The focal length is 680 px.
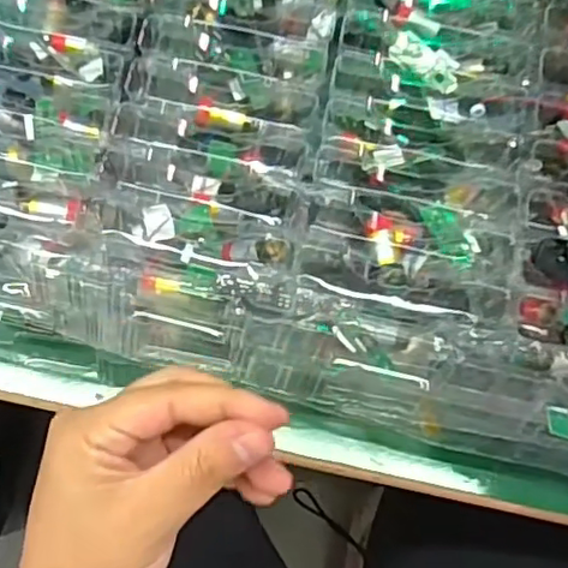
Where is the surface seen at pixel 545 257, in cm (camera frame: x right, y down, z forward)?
(12.0, -1.3, 34.7)

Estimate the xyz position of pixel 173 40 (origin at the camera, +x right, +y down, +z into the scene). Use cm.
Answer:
(-6.6, -14.2, 38.8)

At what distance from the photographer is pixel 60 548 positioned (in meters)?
0.247

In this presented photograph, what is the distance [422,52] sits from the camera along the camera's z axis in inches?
16.46

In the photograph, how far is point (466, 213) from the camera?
385mm

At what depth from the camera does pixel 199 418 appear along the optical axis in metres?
0.262

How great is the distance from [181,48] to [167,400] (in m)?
0.224

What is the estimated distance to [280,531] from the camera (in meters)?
1.113

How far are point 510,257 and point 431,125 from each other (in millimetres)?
90

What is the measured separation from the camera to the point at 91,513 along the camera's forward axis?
0.248 metres

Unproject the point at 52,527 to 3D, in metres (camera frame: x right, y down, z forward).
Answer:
(-0.090, 0.094, 0.251)

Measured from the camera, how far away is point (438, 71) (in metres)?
0.417

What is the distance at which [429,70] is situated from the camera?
41.8cm

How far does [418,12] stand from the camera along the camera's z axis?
0.435 metres
